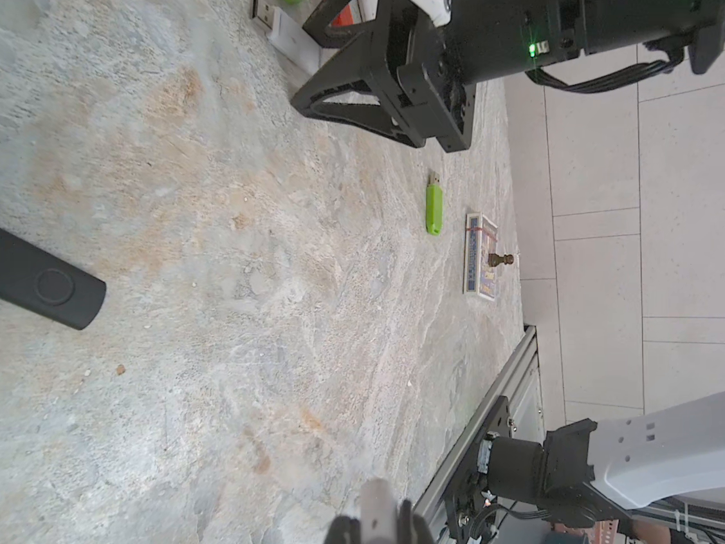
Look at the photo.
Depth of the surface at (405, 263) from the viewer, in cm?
It's about 36.5cm away.
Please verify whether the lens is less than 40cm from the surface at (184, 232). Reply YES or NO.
YES
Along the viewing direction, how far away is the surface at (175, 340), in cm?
About 19.2cm from the camera.
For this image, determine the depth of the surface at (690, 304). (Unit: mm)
The surface at (690, 304) sits about 631mm away.
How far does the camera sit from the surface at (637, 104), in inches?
It's roughly 23.7in from the lens.
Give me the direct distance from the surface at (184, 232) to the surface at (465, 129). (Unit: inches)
The distance is about 6.2in.
